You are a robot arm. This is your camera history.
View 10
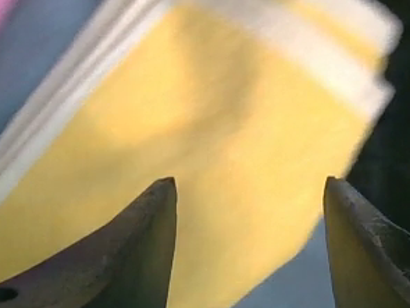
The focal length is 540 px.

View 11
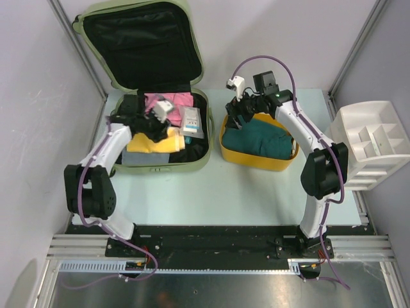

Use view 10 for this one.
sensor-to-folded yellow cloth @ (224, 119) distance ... 21.1 cm.
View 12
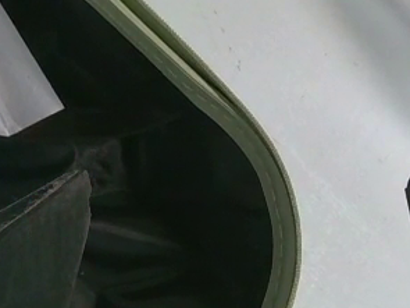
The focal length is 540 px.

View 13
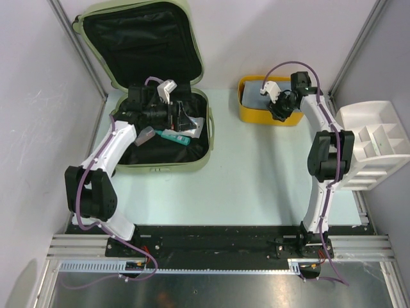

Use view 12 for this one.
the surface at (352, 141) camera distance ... 45.8 cm.
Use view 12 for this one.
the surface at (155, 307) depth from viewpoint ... 32.8 cm.
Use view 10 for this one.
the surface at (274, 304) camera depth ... 26.0 cm.
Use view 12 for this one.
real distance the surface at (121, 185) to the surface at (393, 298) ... 26.2 cm.
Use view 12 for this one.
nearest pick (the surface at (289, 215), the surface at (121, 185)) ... The surface at (289, 215).
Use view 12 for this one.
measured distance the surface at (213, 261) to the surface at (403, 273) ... 21.7 cm.
